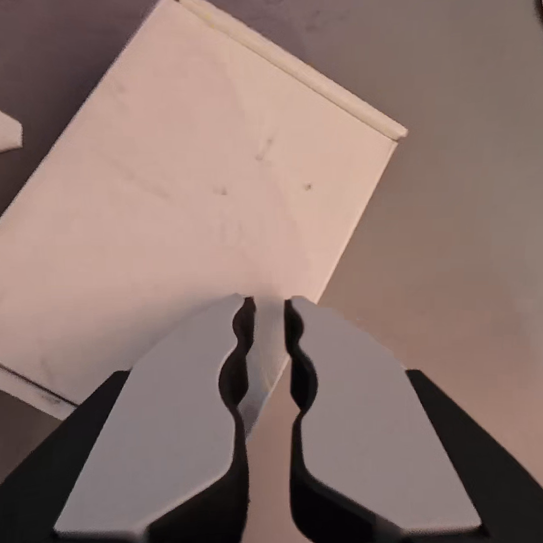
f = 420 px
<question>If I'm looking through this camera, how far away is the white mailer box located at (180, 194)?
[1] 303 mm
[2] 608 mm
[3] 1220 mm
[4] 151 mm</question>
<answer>4</answer>
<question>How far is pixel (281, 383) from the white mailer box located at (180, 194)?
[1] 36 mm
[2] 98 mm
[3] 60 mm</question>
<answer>2</answer>
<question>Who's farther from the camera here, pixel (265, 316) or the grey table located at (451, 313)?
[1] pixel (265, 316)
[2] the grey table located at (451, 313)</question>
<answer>2</answer>
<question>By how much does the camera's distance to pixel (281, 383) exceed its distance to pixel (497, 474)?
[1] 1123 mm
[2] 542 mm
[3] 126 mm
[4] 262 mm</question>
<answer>3</answer>
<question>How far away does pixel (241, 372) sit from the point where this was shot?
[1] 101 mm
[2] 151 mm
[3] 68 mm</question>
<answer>1</answer>
